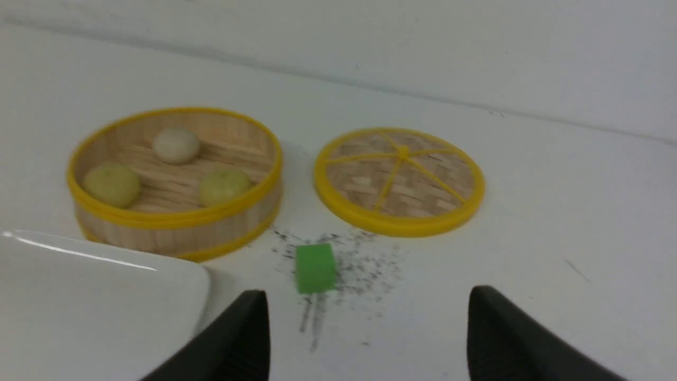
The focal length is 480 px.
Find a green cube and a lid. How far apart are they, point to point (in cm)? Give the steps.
Green cube: at (316, 263), depth ~ 45.5 cm
Lid: at (400, 183), depth ~ 57.1 cm
Difference in the image plane ~ 12.3 cm
Depth difference = 57.1 - 45.5 = 11.6 cm
Total distance = sqrt(difference in the image plane**2 + depth difference**2) = sqrt(12.3**2 + 11.6**2) = 16.9 cm
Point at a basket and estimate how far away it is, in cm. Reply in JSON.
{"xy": [165, 226], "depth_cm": 45.3}
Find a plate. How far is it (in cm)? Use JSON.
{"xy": [102, 302], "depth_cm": 43.7}
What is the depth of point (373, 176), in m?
0.581
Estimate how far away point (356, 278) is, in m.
0.488
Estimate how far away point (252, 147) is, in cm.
61.0
